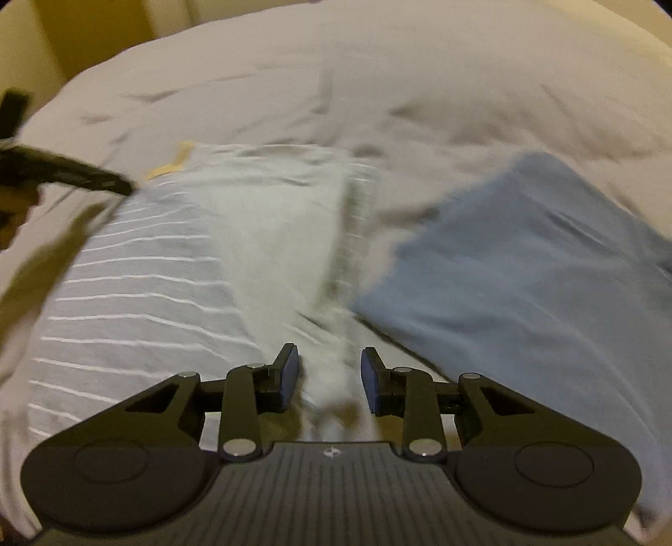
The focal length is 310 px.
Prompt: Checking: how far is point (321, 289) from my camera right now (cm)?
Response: Looks like 16.9 cm.

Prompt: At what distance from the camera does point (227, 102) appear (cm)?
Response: 36.6 cm, roughly.

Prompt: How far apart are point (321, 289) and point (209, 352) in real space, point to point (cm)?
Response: My estimate is 6.9 cm.

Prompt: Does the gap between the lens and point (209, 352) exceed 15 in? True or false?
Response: false

